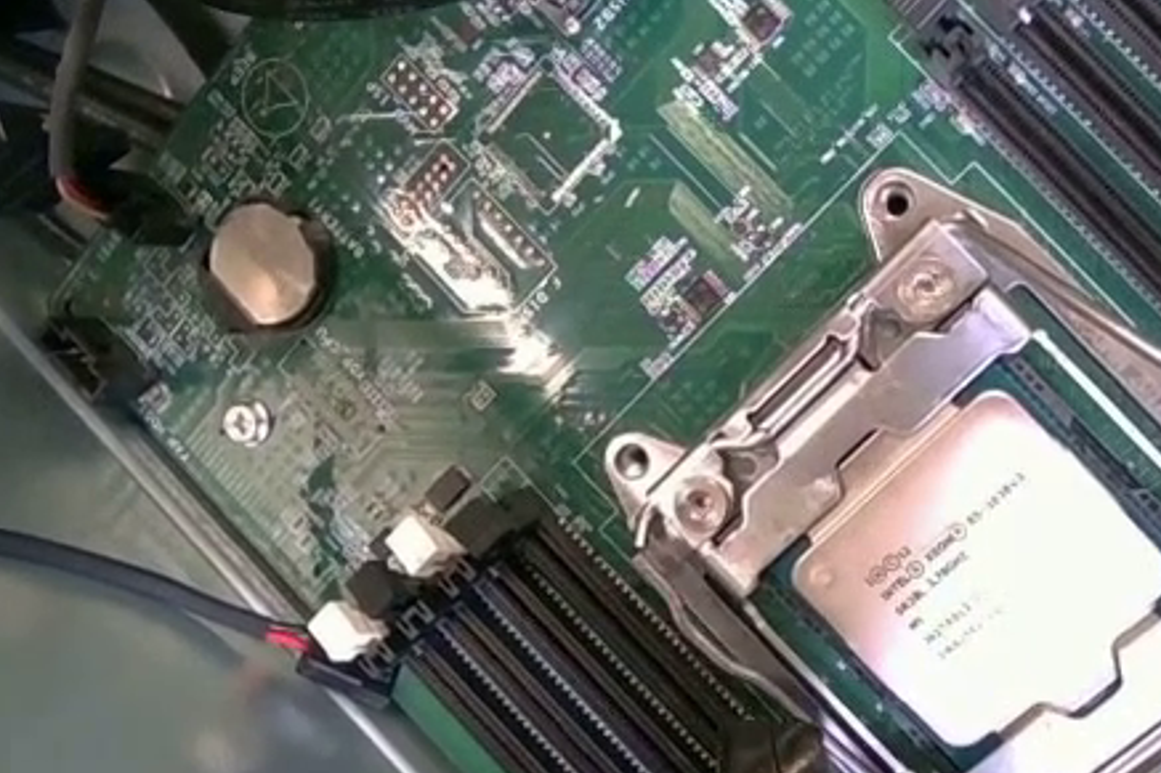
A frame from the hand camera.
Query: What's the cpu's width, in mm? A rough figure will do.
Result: about 43 mm
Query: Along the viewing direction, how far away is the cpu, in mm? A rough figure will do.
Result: about 151 mm
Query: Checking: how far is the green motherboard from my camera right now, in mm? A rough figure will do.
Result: about 161 mm
